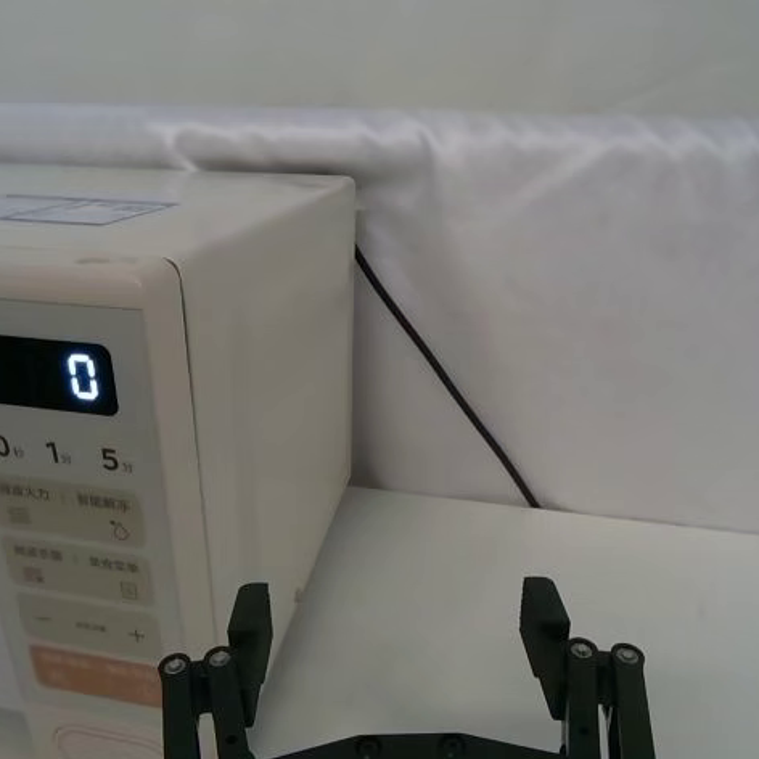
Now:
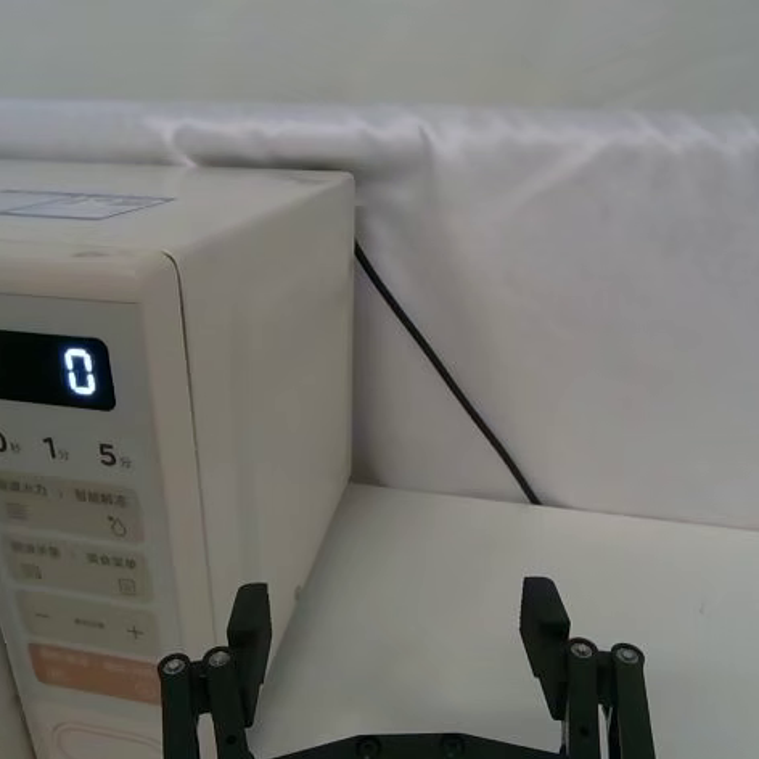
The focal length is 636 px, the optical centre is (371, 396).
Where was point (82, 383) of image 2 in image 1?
[85, 388]
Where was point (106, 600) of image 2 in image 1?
[108, 603]
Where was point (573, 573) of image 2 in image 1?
[573, 575]
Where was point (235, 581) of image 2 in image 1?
[236, 581]
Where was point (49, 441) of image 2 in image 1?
[51, 445]
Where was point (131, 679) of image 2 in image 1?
[131, 682]
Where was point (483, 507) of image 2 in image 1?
[482, 510]
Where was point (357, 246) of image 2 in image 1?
[357, 250]
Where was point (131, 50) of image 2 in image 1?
[132, 54]
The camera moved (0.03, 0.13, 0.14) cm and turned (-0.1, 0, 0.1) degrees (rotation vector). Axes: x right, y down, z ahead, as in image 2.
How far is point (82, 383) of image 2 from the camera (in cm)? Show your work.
Match in image 1: (85, 388)
Lens distortion: small
Without the rotation = (85, 388) rotated by (0.1, 0, -0.1) degrees = (85, 387)
Parallax in y = 387 − 383 = 4 px, too small to triangulate
Estimated depth ≈ 19.5 cm
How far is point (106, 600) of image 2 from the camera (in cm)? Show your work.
Match in image 1: (108, 603)
Lens distortion: small
Without the rotation = (108, 603) rotated by (0.1, 0, -0.1) degrees = (109, 602)
Parallax in x = 109 − 106 = 3 px, too small to triangulate
Estimated depth ≈ 23.1 cm
